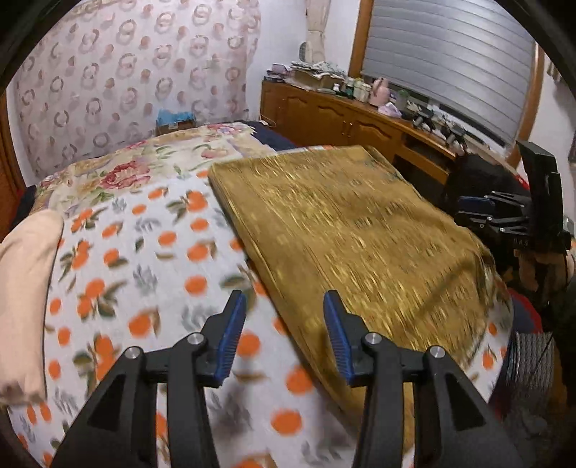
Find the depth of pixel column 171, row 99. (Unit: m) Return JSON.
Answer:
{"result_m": 1.421}
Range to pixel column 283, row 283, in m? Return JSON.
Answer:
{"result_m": 0.173}
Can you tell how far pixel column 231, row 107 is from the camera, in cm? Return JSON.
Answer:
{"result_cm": 178.1}
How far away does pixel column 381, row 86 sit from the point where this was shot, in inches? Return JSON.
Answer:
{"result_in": 46.6}
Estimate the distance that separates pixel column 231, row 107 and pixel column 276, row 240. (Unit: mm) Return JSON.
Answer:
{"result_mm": 2066}
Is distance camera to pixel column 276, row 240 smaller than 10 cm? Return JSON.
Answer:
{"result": false}
